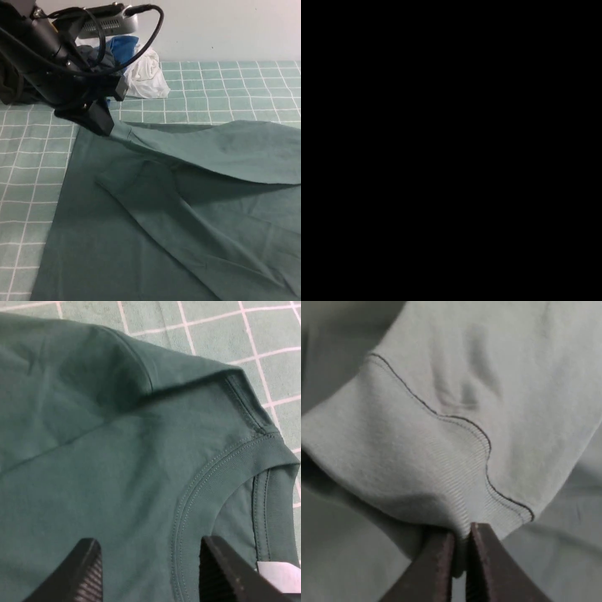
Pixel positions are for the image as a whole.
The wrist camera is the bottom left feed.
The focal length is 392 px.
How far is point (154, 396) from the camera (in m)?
0.30
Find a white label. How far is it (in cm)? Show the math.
Pixel: (286, 576)
Edges: (293, 593), (294, 565)
Size in the image = √((294 - 293)² + (593 - 565)²) = 28 px
True size ≈ 1.9 cm
Depth = focal length × true size / size in the image = 392 × 1.9 / 28 = 26.6 cm
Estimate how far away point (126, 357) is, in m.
0.31
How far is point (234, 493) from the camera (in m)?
0.29
